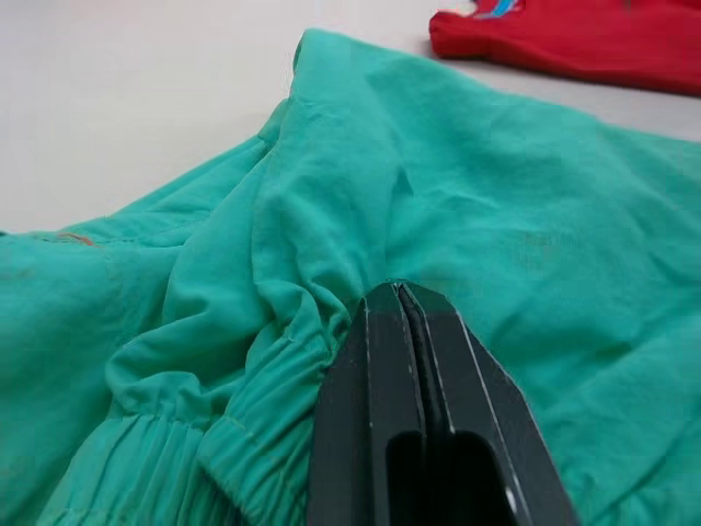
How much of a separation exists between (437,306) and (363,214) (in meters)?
0.039

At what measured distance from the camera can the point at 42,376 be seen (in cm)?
8.0

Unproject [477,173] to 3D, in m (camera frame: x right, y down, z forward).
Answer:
(0.039, -0.027, 0.131)

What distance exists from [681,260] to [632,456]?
5.8 cm

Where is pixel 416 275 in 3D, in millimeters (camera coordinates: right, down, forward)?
(16, 3, 102)

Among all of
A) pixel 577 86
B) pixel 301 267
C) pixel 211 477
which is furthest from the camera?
pixel 577 86

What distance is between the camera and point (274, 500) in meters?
0.063

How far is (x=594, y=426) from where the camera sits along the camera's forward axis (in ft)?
0.267

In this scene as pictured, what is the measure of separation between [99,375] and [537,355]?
9.1 cm

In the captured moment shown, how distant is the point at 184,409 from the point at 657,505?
83 millimetres

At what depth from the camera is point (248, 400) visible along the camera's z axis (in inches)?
2.91

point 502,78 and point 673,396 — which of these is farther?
point 502,78

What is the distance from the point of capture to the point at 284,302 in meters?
0.090

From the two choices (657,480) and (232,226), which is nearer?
(657,480)

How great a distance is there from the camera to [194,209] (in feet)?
0.418

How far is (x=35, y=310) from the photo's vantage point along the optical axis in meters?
0.083

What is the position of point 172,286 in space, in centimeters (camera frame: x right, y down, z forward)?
(-3.9, 0.5, 9.4)

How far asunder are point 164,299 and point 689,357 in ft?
0.371

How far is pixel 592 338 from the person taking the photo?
3.71 inches

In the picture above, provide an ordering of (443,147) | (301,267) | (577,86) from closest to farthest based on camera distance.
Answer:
1. (301,267)
2. (443,147)
3. (577,86)

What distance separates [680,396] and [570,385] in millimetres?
20

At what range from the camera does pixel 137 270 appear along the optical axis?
3.88 inches
